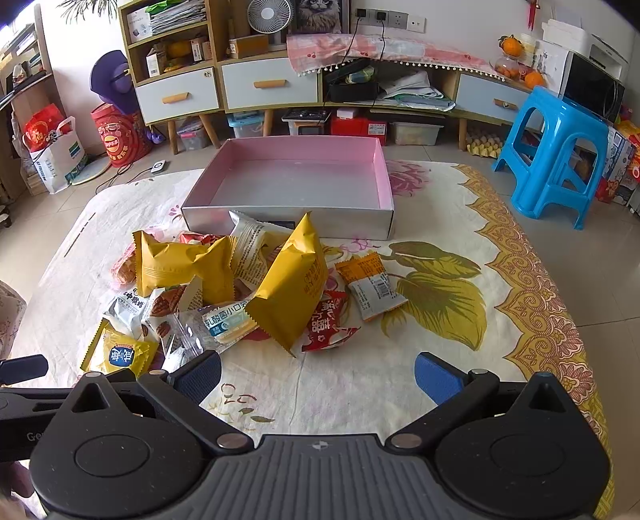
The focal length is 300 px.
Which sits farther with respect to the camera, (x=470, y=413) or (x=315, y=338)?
(x=315, y=338)

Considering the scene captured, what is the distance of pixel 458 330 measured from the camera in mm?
271

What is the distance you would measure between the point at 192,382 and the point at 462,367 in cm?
23.5

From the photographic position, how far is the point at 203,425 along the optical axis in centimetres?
6.1

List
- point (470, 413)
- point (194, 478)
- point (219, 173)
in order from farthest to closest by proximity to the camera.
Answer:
point (219, 173), point (470, 413), point (194, 478)

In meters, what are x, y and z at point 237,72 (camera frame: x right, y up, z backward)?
(-0.317, 0.794, -0.883)

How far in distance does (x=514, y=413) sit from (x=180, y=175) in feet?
1.835

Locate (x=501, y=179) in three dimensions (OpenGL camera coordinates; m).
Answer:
(0.756, 0.436, -1.036)

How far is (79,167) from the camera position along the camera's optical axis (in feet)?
3.938

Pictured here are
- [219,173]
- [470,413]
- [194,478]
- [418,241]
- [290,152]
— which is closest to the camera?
[194,478]

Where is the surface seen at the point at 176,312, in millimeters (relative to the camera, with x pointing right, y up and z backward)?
(-128, -26, -240)

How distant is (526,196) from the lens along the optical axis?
34.09 inches

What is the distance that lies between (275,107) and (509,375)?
1.172m

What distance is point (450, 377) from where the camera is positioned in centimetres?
9.7

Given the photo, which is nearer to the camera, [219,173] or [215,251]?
[215,251]

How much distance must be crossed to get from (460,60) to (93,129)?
1.886 metres

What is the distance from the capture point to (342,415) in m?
0.224

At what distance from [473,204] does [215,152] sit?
113.6 centimetres

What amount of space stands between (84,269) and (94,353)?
174 mm

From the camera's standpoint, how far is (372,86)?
36.98 inches

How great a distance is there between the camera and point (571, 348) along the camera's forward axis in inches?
9.64

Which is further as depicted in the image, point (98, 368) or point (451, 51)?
point (451, 51)

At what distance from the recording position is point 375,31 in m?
0.929
